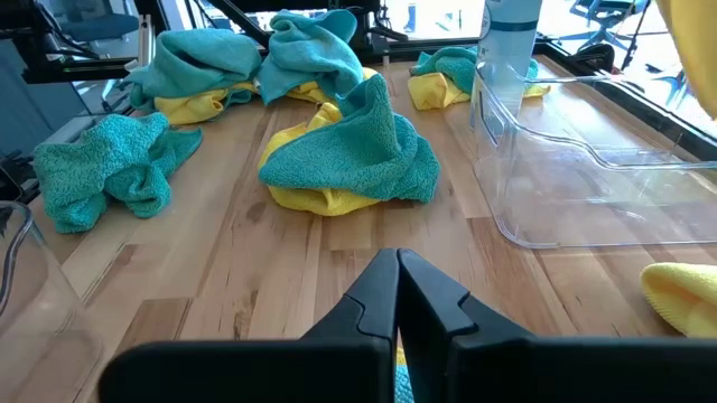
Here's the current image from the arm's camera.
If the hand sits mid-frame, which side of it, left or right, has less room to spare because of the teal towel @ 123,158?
left
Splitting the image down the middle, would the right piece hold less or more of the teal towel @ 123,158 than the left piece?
less
